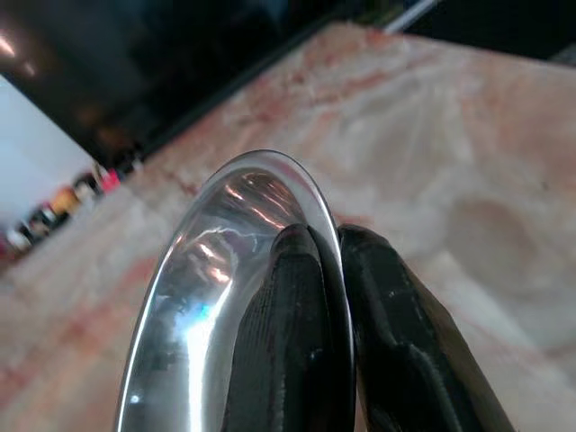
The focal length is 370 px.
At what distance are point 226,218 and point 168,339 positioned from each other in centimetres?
7.5

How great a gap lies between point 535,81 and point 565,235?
14.1cm

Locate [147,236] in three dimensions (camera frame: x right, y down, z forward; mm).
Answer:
(-176, 30, 458)

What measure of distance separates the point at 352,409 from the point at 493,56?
13.23 inches

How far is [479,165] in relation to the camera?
0.232 meters

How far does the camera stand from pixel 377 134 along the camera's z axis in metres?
0.322

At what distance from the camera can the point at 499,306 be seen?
16.7 centimetres

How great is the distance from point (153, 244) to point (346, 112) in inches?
10.55

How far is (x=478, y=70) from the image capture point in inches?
11.91

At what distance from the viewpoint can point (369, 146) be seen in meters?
0.315

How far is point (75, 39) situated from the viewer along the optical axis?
952mm

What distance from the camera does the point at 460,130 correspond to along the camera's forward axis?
0.869 feet

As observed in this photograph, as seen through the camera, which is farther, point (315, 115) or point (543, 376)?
point (315, 115)

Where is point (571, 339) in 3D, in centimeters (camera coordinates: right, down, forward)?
(11.3, 5.0, 14.3)

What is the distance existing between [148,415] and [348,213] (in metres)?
0.177

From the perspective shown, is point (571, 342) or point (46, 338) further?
point (46, 338)

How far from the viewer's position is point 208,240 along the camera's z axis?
0.191 meters

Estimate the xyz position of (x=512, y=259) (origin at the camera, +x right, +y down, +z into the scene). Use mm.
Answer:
(112, 23, 179)

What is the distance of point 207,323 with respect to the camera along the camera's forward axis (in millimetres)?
194

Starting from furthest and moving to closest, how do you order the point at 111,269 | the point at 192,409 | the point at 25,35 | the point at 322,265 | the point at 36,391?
the point at 25,35 → the point at 111,269 → the point at 36,391 → the point at 192,409 → the point at 322,265

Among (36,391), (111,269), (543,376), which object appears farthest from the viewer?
(111,269)

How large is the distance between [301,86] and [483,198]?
0.359 meters

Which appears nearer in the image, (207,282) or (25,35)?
(207,282)
